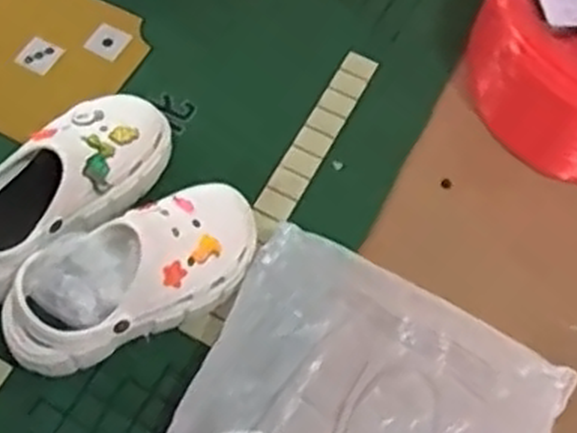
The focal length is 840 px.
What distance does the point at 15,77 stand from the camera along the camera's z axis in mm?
908

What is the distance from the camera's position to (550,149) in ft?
3.073

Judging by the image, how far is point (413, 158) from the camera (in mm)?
908

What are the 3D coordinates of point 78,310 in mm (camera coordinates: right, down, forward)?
(-177, 78, 705)

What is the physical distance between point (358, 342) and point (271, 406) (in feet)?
0.324

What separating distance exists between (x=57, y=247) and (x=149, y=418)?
0.589 ft

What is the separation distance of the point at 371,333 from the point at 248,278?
0.123 metres

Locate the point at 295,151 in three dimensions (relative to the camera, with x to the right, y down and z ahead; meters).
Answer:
(0.007, -0.071, 0.900)

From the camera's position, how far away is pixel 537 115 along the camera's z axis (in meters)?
0.929

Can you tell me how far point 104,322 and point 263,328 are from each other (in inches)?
5.50

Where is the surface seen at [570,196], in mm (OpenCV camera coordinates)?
(288, -22, 872)

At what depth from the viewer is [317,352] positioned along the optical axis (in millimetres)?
717

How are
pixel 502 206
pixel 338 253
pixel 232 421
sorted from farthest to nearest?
1. pixel 502 206
2. pixel 338 253
3. pixel 232 421

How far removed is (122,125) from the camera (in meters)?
0.801

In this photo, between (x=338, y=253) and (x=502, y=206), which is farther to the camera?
(x=502, y=206)

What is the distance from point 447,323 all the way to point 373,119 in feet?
0.867

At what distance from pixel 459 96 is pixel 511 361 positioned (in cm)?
30.7

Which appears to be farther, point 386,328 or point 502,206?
point 502,206

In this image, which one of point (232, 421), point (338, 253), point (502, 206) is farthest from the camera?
point (502, 206)

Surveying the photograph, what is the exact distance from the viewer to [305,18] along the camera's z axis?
3.353 ft

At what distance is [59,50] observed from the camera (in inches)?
36.48

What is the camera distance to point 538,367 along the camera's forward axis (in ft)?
2.431
